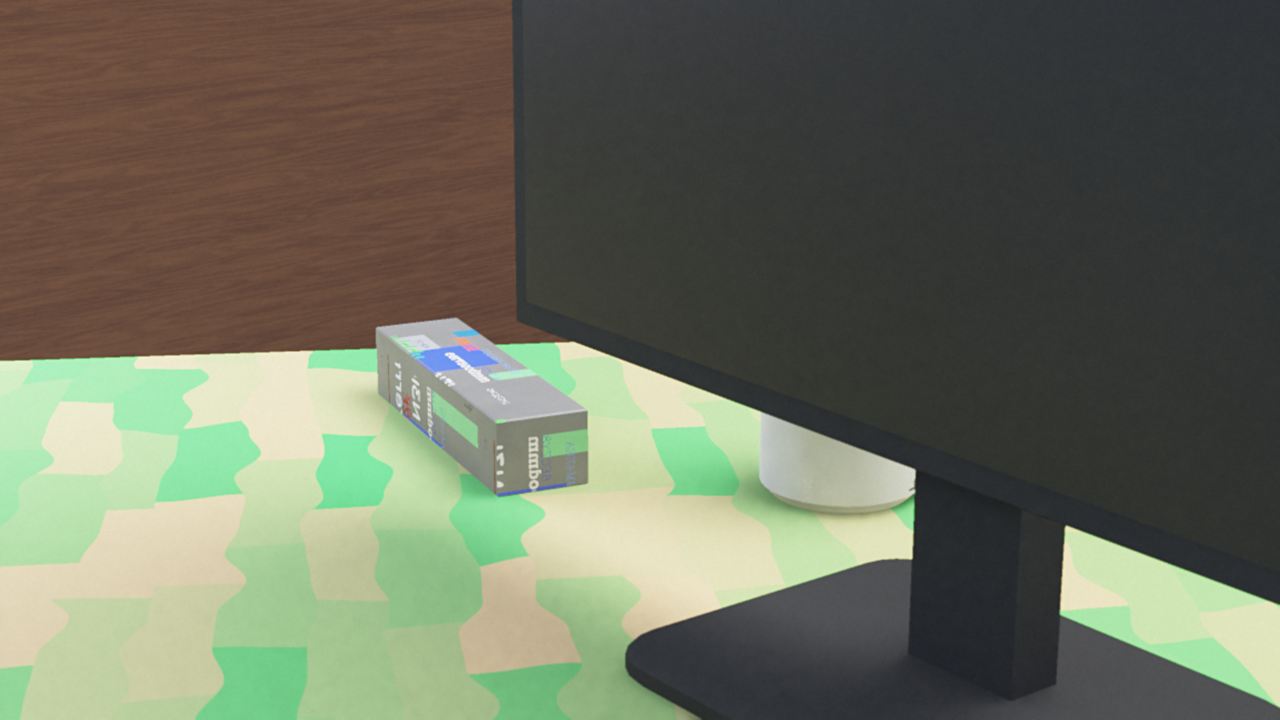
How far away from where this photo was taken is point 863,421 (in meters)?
0.85

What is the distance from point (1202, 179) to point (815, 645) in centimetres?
26.8

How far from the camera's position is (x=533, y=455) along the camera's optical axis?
1.07 meters

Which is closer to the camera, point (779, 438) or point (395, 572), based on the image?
point (395, 572)

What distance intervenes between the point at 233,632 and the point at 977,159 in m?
0.37

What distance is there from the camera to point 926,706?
2.698 feet

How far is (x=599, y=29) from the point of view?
0.94m

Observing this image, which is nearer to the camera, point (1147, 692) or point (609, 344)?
point (1147, 692)

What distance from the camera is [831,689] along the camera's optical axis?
836mm

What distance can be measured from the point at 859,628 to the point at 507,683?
145 millimetres

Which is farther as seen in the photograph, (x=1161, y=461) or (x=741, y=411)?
(x=741, y=411)

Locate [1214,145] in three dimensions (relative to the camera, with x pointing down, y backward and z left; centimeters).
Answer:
(-6.8, -69.5, -18.2)

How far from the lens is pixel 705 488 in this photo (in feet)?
3.54

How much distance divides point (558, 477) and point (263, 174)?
264.3cm

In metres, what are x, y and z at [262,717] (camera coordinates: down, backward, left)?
(0.136, -0.835, 0.143)

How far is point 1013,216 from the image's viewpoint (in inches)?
30.27

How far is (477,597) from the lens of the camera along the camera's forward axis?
0.95m
